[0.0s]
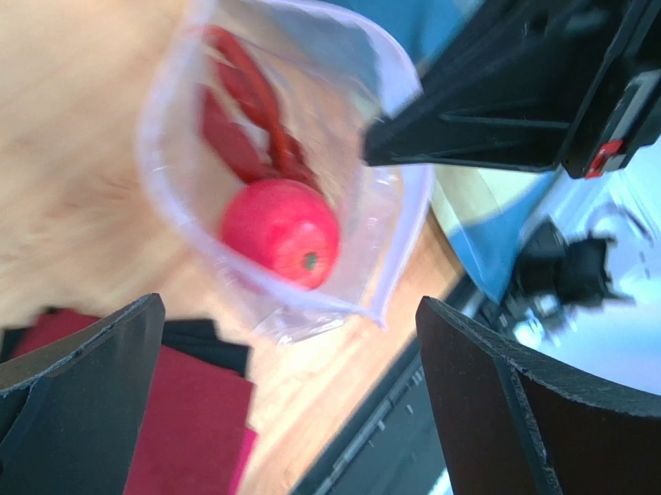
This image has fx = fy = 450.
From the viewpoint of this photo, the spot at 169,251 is 442 mm away.
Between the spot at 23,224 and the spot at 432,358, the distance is 398 mm.
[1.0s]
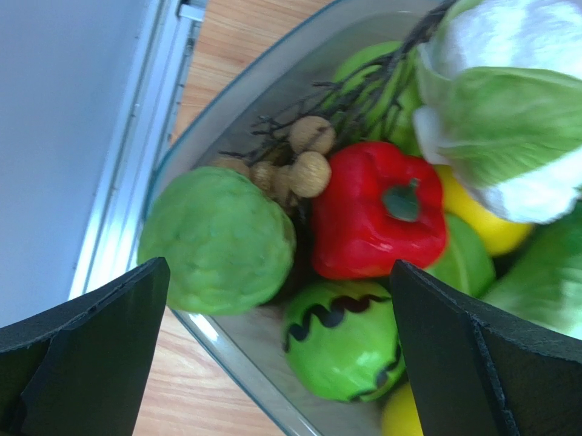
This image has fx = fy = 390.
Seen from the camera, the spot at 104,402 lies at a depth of 94 mm.
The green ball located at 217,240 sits 169 mm from the camera.
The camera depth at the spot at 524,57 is 157 mm.
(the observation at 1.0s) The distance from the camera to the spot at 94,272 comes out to 334 mm.
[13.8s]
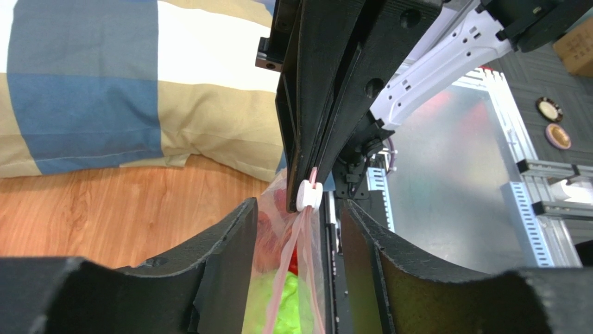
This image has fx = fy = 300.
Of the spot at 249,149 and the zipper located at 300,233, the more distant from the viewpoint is the spot at 249,149.
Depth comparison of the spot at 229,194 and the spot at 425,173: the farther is the spot at 425,173.
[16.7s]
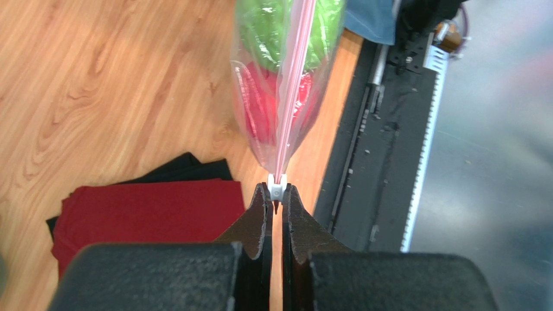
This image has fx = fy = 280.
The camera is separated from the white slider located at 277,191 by 132 mm.
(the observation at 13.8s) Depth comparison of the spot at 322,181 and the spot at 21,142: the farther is the spot at 21,142.
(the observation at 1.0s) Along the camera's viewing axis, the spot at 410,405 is 254 mm out.
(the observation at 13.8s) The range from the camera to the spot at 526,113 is 2338 mm.
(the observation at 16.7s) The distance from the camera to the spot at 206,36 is 429 mm.
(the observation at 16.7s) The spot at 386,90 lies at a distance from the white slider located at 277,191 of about 414 mm.
